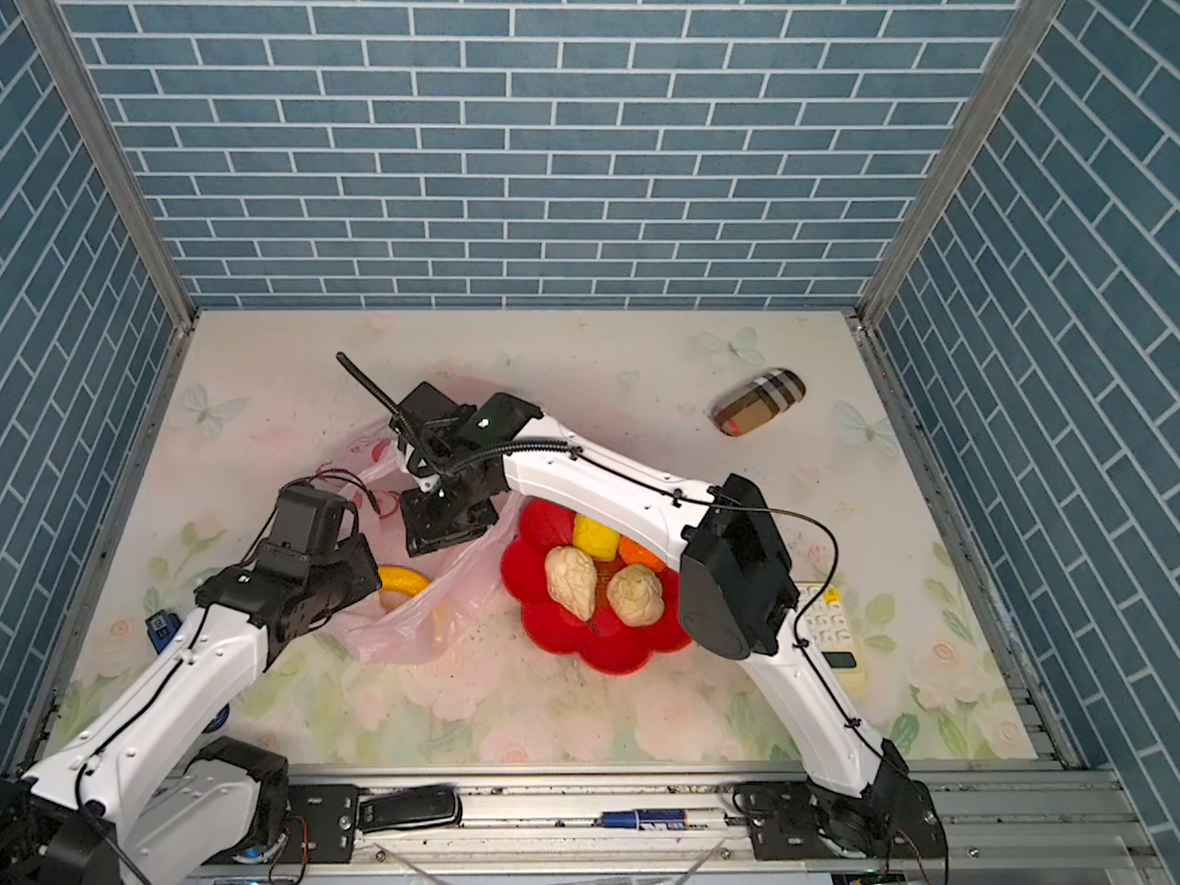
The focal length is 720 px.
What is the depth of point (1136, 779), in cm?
75.8
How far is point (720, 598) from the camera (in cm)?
53.7
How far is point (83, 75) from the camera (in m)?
0.932
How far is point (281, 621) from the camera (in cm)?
60.4
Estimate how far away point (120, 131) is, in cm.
100.9
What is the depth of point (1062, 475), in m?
0.850
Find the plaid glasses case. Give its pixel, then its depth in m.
(776, 390), 1.092 m
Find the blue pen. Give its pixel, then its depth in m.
(668, 818), 0.746 m
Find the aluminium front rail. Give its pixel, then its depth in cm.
(375, 863), 73.4 cm
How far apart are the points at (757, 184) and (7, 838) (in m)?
1.095
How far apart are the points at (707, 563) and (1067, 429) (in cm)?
60.4
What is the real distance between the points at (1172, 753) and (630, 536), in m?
0.629
